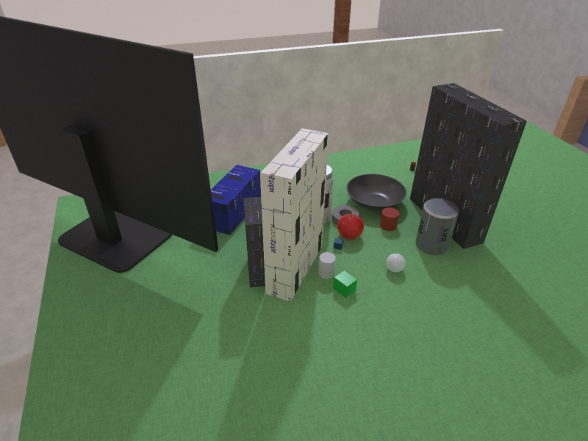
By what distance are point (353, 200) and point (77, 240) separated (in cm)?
65.7

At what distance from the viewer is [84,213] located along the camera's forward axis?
1.093 m

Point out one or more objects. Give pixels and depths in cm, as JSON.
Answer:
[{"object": "box", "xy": [293, 211], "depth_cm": 74.1}, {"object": "cylinder", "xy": [389, 219], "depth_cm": 102.4}, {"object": "can", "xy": [436, 226], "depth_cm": 92.6}, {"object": "ball", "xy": [395, 262], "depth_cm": 90.8}]

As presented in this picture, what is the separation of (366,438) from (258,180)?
65.4 centimetres

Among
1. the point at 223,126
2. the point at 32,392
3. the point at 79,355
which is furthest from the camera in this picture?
the point at 223,126

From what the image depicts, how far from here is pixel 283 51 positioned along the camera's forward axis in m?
1.380

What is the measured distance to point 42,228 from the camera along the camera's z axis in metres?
2.270

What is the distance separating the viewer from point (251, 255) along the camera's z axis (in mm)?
841

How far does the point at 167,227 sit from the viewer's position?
88.3cm

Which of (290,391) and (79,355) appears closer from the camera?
(290,391)

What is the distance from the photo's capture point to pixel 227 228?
1.018 metres

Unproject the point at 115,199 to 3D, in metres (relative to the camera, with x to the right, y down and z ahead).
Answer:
(-0.380, -0.044, 0.925)

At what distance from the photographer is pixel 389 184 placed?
3.816ft

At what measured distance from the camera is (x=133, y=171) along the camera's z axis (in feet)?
2.749

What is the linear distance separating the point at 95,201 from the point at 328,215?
1.706 ft

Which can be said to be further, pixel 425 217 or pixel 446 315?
pixel 425 217

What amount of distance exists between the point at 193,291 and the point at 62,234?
1.225ft

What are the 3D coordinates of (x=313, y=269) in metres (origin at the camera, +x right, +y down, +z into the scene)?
(0.042, 0.105, 0.938)
